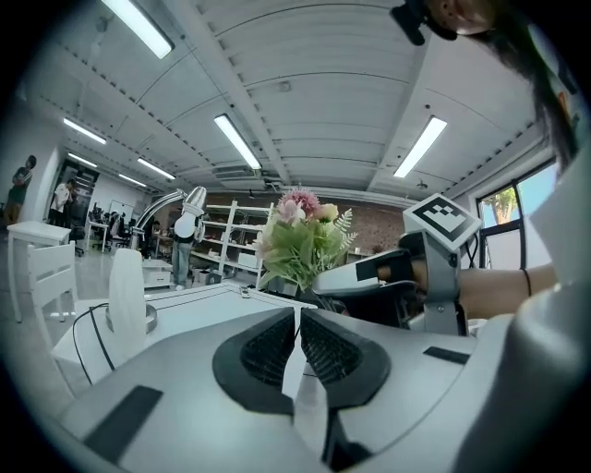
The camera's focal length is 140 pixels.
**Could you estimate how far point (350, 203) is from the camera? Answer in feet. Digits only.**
9.9

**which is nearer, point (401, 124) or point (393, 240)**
point (401, 124)

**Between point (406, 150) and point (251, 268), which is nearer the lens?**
point (406, 150)

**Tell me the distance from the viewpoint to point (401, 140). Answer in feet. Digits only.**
4.8

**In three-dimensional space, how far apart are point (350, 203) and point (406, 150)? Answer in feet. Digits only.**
5.3

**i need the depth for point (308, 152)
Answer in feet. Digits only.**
7.4

